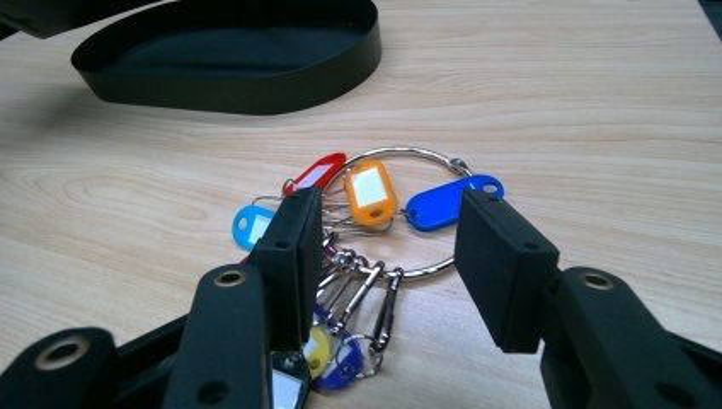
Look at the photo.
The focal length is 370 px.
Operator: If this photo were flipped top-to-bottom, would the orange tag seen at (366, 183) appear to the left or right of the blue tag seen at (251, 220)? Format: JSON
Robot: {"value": "right"}
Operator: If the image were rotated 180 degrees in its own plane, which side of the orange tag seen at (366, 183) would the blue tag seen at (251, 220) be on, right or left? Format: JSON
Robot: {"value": "right"}
